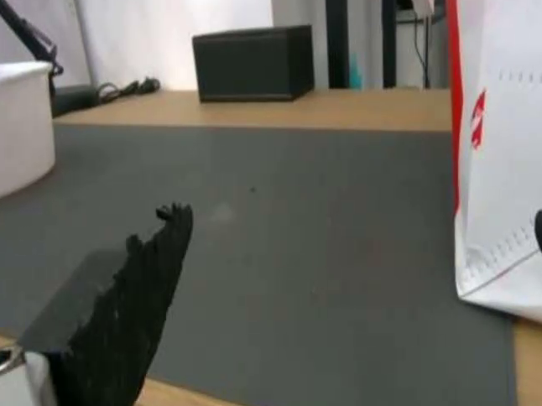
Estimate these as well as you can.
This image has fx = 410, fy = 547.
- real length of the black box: 9.0 inches
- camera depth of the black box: 29.6 inches
